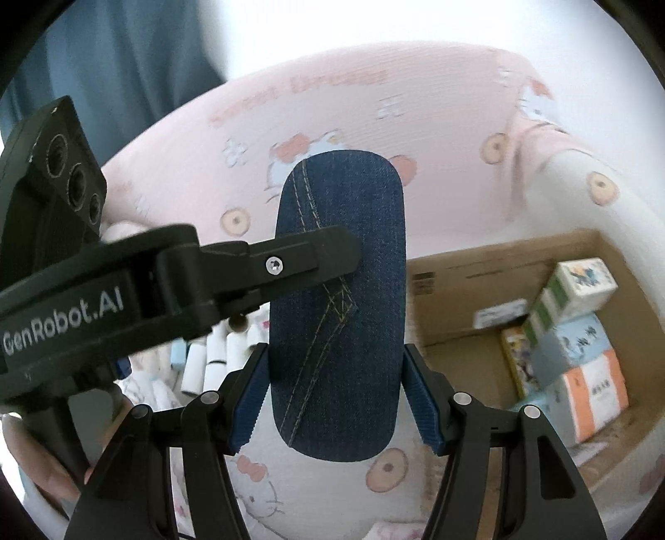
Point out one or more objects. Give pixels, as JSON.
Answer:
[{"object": "brown cardboard box", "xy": [457, 299]}]

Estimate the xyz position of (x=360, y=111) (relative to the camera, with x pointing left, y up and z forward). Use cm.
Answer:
(-5.2, 30.7, 39.1)

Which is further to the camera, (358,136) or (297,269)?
(358,136)

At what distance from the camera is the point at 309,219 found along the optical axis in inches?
4.12

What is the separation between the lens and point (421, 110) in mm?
355

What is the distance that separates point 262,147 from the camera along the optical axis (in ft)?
1.427

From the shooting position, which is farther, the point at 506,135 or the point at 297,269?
the point at 506,135

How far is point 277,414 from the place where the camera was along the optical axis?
10.5 centimetres

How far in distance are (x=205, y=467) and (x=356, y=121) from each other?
1.640ft

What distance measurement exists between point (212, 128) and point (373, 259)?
0.481 meters

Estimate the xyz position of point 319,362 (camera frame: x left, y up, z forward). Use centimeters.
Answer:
(0.5, -3.4, 10.0)

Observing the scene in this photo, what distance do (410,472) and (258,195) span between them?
1.785 ft

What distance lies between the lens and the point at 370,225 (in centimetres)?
10.1

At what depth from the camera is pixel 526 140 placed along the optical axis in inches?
11.54

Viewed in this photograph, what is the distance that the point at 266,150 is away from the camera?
439 mm

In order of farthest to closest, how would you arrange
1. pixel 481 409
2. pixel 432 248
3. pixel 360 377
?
pixel 432 248, pixel 360 377, pixel 481 409

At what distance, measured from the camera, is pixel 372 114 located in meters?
0.389

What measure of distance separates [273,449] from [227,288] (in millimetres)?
331
